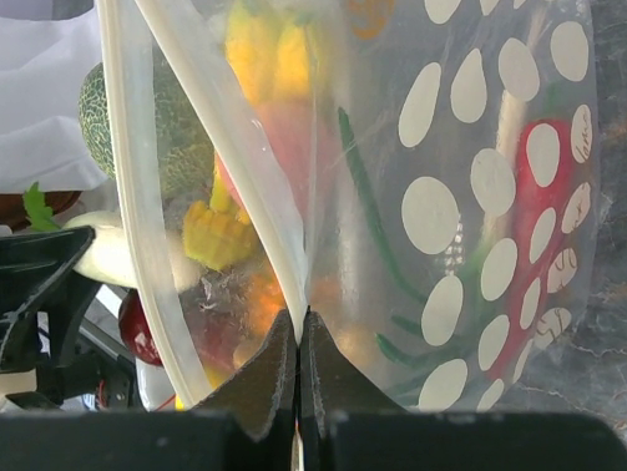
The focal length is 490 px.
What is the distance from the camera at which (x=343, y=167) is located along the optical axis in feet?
0.514

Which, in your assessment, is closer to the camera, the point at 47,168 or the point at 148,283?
the point at 148,283

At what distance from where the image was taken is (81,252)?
0.370m

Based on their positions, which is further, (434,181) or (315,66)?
(434,181)

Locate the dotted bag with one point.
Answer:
(471,206)

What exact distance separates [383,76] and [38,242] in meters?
0.318

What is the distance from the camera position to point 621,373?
30.9cm

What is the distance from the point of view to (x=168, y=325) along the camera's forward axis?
153 millimetres

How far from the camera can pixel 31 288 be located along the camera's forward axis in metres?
0.368

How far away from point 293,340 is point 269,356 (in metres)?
0.015

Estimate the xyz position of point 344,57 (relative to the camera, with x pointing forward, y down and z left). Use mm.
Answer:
(158, -57, -10)

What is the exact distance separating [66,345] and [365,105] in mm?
379

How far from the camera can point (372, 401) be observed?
0.263ft

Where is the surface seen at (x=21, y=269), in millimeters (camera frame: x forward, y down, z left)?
(369, 26, 225)

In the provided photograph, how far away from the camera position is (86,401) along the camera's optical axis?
774mm

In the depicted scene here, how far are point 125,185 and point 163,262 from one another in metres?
0.028

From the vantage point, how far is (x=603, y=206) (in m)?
0.313

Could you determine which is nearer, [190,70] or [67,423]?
[67,423]
